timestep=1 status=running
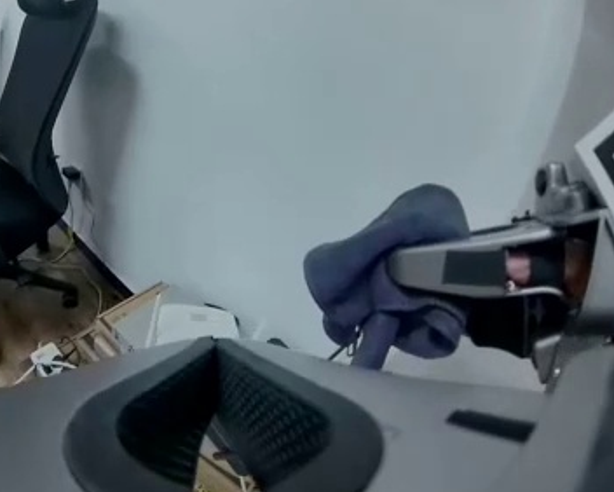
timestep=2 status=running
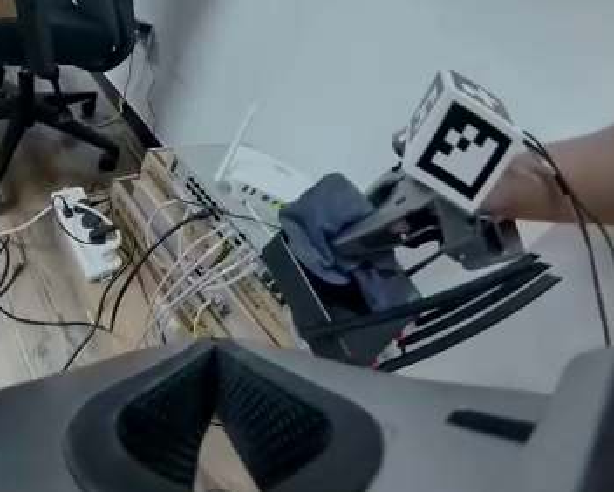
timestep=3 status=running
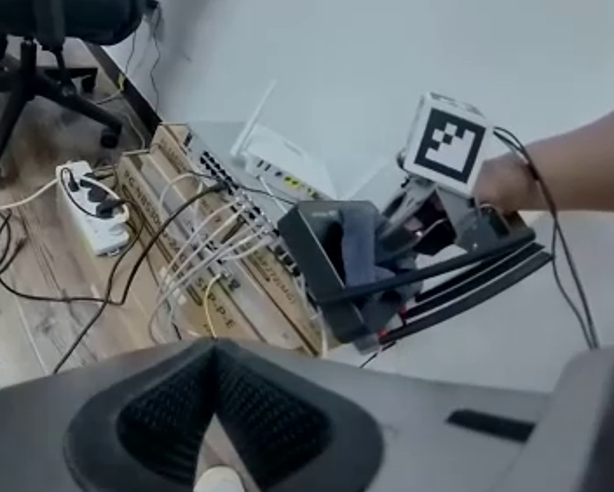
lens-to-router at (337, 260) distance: 13.0 in
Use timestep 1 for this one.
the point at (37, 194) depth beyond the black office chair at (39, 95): 4.0 in
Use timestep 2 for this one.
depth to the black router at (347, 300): 12.2 in
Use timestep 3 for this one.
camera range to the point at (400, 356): 23.4 in
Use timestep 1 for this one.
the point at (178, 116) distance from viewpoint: 20.3 in
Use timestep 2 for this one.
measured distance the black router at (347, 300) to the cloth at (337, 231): 3.2 in
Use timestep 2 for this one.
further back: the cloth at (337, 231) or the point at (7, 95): the point at (7, 95)
